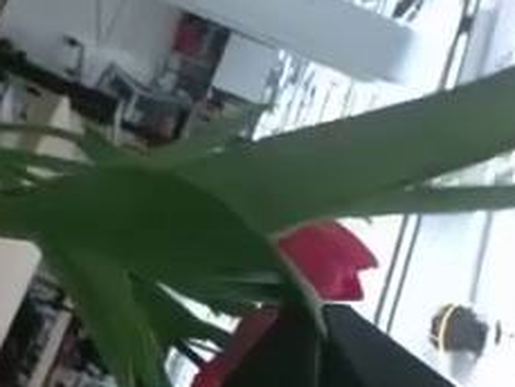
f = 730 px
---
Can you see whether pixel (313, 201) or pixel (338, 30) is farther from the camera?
pixel (338, 30)
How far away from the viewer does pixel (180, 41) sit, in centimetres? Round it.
about 494 cm
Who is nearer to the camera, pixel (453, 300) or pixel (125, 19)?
pixel (453, 300)
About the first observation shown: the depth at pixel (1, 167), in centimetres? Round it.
about 31 cm
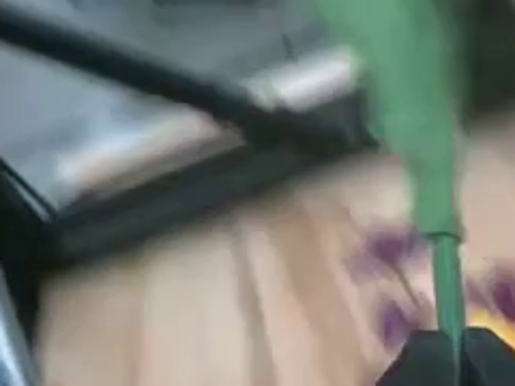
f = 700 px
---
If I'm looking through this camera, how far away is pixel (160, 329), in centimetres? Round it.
about 44 cm
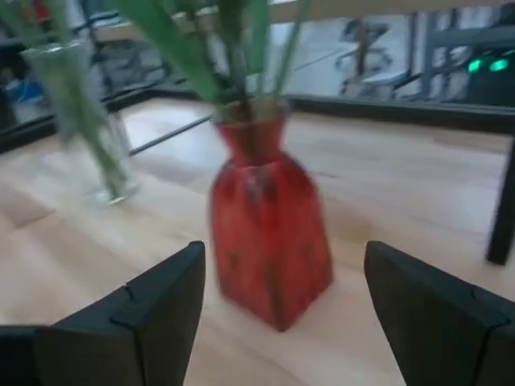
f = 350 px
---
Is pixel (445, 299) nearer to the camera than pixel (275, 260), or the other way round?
pixel (445, 299)
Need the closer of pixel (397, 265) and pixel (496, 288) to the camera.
pixel (397, 265)
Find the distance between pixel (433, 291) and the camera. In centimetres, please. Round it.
about 7 cm
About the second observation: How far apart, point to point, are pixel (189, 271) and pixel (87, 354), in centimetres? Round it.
about 8 cm
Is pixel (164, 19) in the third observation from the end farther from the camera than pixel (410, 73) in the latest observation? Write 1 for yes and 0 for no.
1
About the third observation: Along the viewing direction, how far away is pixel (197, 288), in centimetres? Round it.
about 9 cm
